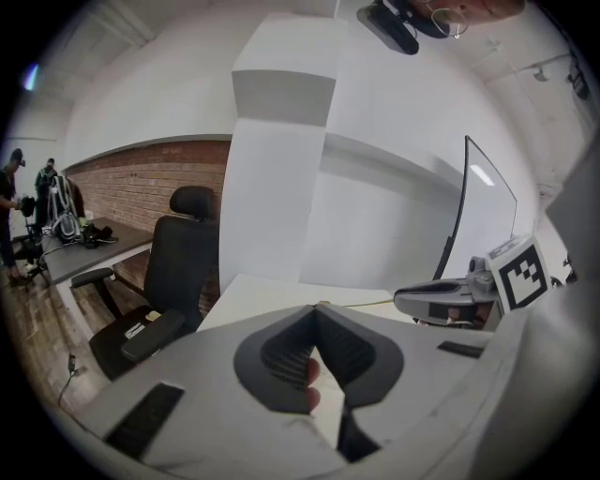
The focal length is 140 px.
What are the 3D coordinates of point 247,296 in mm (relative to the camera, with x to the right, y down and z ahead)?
(-210, 216, 477)

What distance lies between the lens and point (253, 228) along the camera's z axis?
0.584m

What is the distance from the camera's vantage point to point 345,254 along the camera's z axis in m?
0.811

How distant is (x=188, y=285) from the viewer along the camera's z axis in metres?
0.565

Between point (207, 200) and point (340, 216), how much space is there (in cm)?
71.0

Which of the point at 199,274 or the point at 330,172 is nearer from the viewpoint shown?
the point at 199,274

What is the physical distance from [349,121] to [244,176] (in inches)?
20.34

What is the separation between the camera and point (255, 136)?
491mm

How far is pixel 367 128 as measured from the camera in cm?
51.0

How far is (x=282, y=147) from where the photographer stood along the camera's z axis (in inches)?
19.95

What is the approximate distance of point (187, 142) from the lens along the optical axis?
62.0cm

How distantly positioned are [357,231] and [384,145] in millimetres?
463

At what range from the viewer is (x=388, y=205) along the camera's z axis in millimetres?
748

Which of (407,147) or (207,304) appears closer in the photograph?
(407,147)

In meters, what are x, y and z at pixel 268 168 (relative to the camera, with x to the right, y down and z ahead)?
(-0.143, -0.282, 0.527)

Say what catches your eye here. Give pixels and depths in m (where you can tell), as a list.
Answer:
- black office chair (178, 273): 0.574 m
- curved monitor (487, 217)

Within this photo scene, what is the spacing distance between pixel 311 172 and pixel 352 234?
430 millimetres

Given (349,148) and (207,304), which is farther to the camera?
(207,304)
